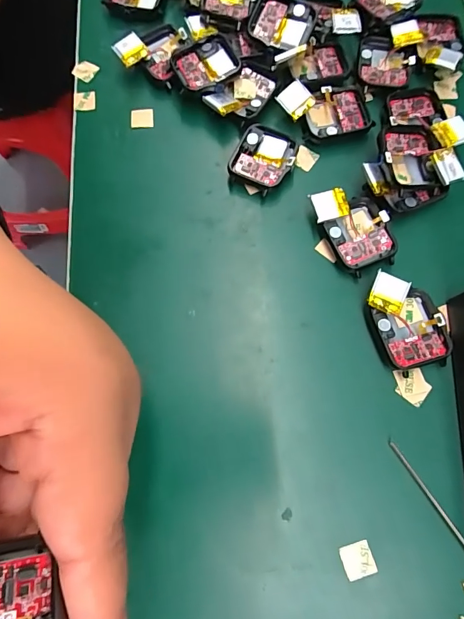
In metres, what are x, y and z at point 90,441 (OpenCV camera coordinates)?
(-0.037, 0.035, 0.104)

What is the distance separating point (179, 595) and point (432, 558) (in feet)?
0.419

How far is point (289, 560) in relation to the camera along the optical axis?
0.200 meters

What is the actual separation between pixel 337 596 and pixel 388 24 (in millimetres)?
358

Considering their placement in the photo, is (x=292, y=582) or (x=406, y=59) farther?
(x=406, y=59)

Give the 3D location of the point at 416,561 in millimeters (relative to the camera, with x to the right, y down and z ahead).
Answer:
(92, 126, 197)

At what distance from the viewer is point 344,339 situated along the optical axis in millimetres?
231

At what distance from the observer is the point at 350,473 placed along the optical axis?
0.209 meters

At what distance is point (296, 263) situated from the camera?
246 mm

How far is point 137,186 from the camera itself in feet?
0.863

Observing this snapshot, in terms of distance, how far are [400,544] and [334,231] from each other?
0.173 metres

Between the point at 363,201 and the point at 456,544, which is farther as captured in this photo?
the point at 363,201

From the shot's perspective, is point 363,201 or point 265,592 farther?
point 363,201

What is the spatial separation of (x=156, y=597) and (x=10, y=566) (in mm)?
109

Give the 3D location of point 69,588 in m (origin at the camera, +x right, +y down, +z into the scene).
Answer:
(-0.042, 0.073, 0.103)

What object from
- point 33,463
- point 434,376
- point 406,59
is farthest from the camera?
point 406,59

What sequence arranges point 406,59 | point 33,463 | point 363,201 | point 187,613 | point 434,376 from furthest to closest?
point 406,59 → point 363,201 → point 434,376 → point 187,613 → point 33,463

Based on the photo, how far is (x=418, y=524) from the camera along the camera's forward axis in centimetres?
20.0

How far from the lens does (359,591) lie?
19.6cm

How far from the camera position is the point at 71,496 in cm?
10.1

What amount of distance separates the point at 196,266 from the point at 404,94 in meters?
0.184

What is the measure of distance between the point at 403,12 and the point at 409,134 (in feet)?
0.338

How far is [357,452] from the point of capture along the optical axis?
212mm
